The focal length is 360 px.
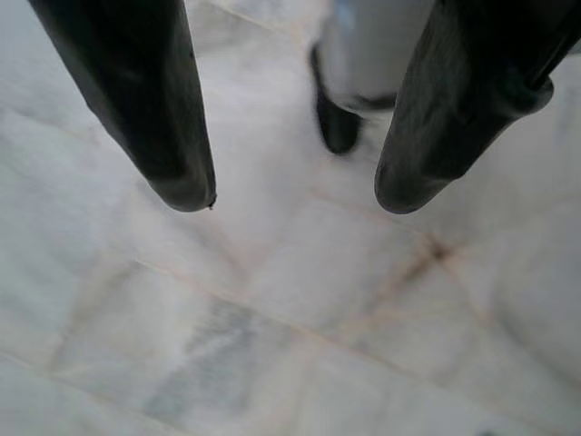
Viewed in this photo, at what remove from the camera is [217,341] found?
64.2cm

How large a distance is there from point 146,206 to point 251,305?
253 mm

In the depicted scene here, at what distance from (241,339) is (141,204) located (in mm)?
295

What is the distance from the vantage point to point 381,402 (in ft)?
2.17

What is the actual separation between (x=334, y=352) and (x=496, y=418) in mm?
454

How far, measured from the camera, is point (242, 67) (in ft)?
1.99

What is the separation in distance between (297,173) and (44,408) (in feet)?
2.16

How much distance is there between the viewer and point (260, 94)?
61.0 cm

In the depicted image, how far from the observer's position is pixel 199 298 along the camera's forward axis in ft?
2.09

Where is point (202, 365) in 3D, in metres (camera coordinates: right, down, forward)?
(-0.158, 0.252, 0.645)

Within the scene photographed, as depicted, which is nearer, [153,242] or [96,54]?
[96,54]

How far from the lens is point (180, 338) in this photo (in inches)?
25.26

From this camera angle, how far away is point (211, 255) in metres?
0.63

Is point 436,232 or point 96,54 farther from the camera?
point 436,232

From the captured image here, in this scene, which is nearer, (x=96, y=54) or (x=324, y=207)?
(x=96, y=54)

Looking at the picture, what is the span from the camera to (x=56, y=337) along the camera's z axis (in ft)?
2.13

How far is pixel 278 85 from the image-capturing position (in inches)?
23.98

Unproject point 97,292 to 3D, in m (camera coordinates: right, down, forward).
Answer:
(-0.343, 0.119, 0.636)

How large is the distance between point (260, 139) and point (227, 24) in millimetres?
201

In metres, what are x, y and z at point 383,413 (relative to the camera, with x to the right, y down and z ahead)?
(0.172, 0.351, 0.665)
